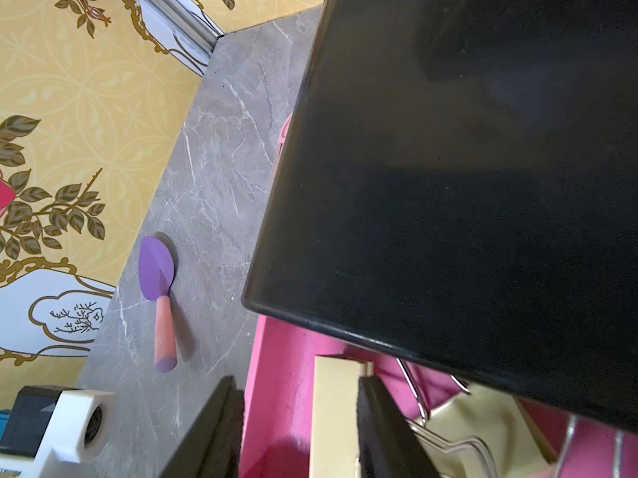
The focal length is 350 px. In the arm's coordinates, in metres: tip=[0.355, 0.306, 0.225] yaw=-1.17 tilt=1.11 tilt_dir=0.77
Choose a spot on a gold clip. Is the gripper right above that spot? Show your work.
Gold clip: pixel (334, 421)
Spot straight below the gripper: (358, 398)
Error right in the image: about -0.032 m
Error up in the image: about -0.007 m
Image right, in the arm's axes = (cos(yaw), sin(yaw)) = (cos(-1.17), sin(-1.17)) = (0.390, -0.921)
Image up, in the arm's axes = (-sin(yaw), cos(yaw)) = (0.921, 0.390)
Move = error right * image right + error up * image up = -0.032 * (0.390, -0.921) + (-0.007) * (0.921, 0.390) = (-0.019, 0.027) m
Goal = tip + move = (0.355, 0.306) + (-0.019, 0.027) = (0.336, 0.333) m
Distance to move = sqrt((-0.019)^2 + 0.027^2) = 0.033 m
Lined up (within 0.02 m)? 0.033 >= 0.02, so no
